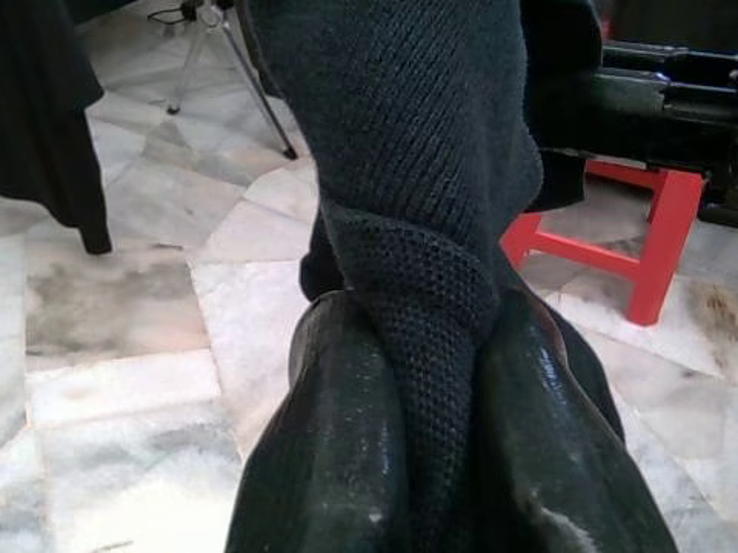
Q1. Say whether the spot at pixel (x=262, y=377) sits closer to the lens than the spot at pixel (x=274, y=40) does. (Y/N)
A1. N

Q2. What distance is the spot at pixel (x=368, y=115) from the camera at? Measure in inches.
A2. Approximately 2.9 inches

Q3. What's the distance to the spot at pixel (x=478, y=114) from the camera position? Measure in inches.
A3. Approximately 3.0 inches

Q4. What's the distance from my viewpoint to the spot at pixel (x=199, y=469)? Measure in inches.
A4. Approximately 36.5 inches

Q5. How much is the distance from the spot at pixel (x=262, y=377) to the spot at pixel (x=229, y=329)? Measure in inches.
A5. Approximately 5.0 inches

